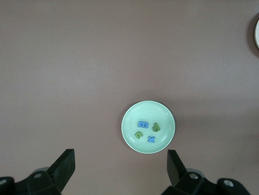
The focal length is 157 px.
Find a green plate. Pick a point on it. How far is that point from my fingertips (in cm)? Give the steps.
Where the fingertips would meet: at (120, 158), depth ≈ 16.4 cm
Green plate: at (131, 117), depth ≈ 60.3 cm
Forward = object depth - fingertip depth = 60.3 - 16.4 = 43.9 cm
Right of the fingertips ≈ 1.2 cm
Down from the fingertips ≈ 0.9 cm
Total distance = sqrt(forward^2 + right^2 + down^2) = sqrt(43.9^2 + 1.2^2 + 0.9^2) = 43.9 cm
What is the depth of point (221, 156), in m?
0.622
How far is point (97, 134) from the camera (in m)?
0.613
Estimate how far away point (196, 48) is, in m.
0.593
